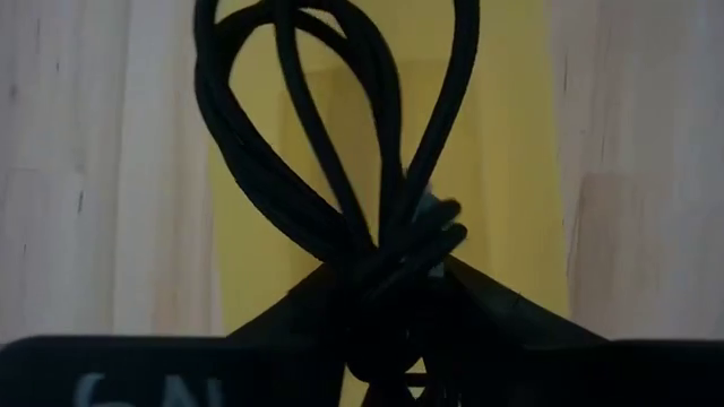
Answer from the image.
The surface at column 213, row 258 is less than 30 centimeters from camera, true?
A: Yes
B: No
A: Yes
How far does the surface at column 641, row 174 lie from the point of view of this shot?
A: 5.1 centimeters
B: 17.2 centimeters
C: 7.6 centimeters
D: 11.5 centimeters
B: 17.2 centimeters
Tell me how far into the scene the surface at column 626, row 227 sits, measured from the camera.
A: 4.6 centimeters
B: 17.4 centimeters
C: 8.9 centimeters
B: 17.4 centimeters
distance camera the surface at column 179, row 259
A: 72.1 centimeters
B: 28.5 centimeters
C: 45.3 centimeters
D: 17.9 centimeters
D: 17.9 centimeters
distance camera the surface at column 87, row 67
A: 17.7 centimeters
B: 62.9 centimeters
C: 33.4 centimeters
A: 17.7 centimeters
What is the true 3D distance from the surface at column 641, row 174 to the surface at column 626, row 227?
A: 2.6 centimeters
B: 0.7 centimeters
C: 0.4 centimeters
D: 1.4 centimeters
A: 2.6 centimeters
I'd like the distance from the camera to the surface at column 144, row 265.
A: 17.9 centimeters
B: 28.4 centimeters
A: 17.9 centimeters
